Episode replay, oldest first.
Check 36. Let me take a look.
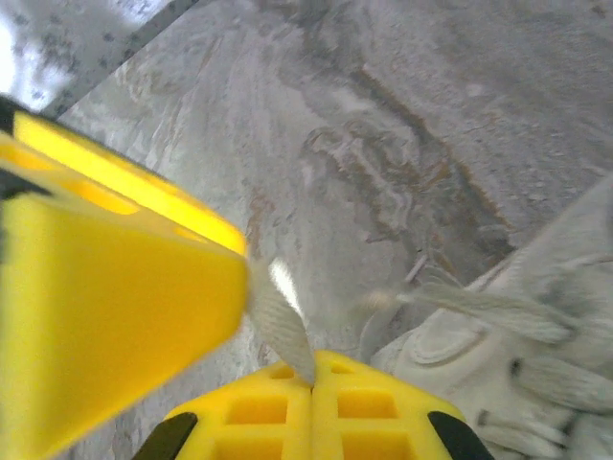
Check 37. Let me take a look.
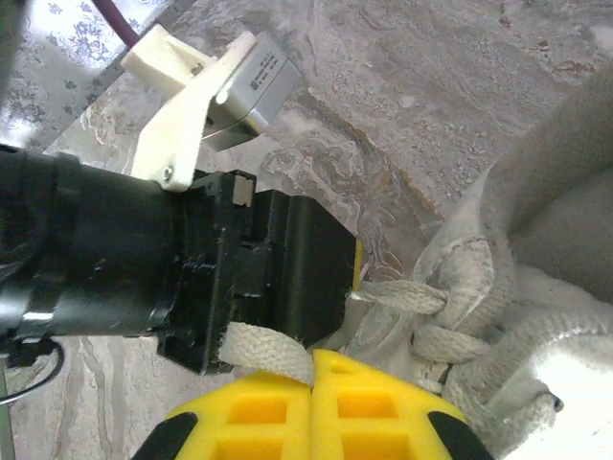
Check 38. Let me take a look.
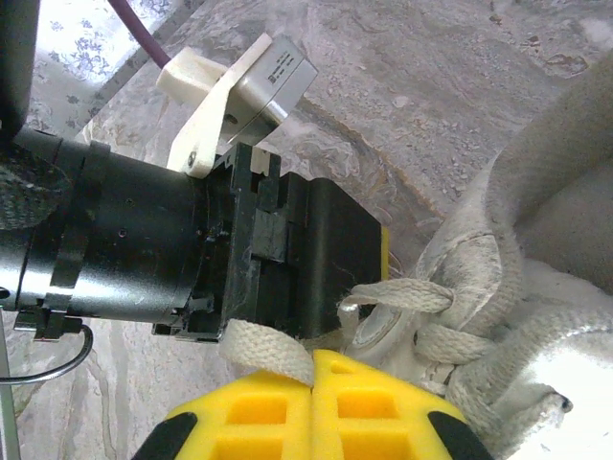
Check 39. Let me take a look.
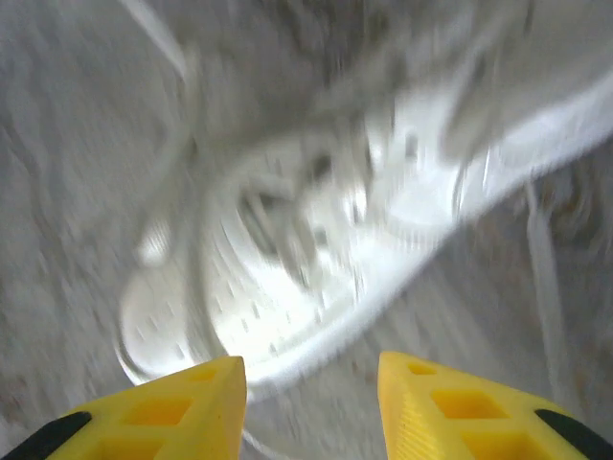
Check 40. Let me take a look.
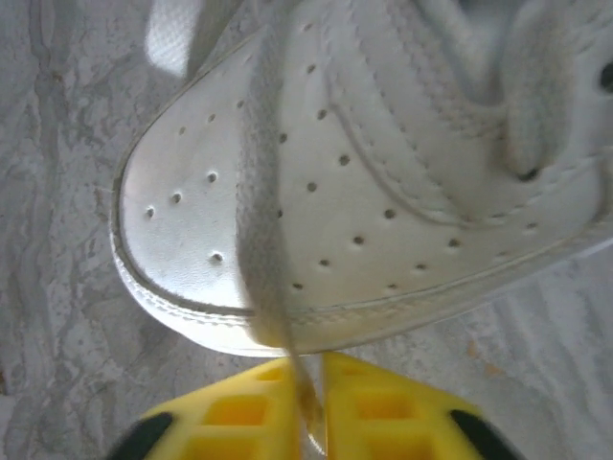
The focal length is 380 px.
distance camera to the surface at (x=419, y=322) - 7.0 cm.
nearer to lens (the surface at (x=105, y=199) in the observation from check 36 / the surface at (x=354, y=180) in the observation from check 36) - The surface at (x=105, y=199) in the observation from check 36.
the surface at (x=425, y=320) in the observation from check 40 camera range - 7.0 cm.
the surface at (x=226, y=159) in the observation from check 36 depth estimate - 28.9 cm.
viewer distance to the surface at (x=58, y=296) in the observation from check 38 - 10.2 cm.
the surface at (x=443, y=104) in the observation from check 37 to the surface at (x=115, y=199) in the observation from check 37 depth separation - 13.1 cm.
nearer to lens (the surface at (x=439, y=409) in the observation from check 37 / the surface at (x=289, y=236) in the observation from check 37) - The surface at (x=439, y=409) in the observation from check 37.
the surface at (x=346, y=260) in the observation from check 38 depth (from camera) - 12.9 cm.
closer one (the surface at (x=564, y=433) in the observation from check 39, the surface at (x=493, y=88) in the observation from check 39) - The surface at (x=564, y=433) in the observation from check 39.
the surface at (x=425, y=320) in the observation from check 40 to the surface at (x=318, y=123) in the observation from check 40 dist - 4.1 cm.
